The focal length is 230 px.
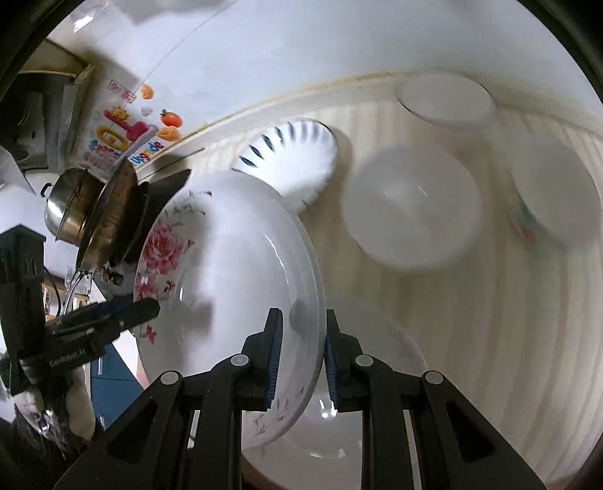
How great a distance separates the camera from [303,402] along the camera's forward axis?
93 millimetres

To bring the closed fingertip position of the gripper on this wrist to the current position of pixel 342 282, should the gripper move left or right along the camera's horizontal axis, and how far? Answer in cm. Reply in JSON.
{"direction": "right", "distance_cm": 3.8}

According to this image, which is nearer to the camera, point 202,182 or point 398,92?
point 202,182

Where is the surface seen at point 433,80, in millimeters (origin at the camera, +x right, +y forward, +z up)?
(168, 195, 225)

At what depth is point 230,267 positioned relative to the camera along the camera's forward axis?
0.164m

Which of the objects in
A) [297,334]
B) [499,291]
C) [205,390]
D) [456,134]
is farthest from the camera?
[456,134]

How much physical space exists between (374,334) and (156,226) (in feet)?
0.708

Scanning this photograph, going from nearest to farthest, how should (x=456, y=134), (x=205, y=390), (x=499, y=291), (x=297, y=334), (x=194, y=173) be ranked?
(x=205, y=390) < (x=297, y=334) < (x=499, y=291) < (x=456, y=134) < (x=194, y=173)

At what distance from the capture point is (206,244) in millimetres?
175

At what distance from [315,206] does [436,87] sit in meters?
0.232

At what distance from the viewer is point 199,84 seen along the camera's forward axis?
0.291 metres

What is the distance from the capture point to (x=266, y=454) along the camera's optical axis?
0.190 m

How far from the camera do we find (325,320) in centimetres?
10.1

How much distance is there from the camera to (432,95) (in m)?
0.210

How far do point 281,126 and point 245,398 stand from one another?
1.132 ft

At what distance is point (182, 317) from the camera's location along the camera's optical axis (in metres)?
0.176

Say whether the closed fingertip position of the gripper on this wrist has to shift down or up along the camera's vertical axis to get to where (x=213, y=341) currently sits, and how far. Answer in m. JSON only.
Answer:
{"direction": "down", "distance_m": 0.028}

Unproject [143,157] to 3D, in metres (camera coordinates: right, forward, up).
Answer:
(-0.502, 0.562, 0.316)

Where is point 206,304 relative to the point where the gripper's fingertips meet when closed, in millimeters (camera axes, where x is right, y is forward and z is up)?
(-77, 42, -1)

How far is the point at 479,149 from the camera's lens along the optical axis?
0.607 ft

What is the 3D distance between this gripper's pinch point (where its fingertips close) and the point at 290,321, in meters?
0.008

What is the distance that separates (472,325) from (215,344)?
0.210 meters

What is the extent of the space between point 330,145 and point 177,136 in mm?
412

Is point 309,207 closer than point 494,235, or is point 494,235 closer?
point 494,235

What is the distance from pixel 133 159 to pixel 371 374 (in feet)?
2.856

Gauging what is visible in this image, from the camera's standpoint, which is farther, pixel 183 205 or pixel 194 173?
pixel 194 173

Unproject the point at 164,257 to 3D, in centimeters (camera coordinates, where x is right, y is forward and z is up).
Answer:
(-12.1, 18.1, -0.1)
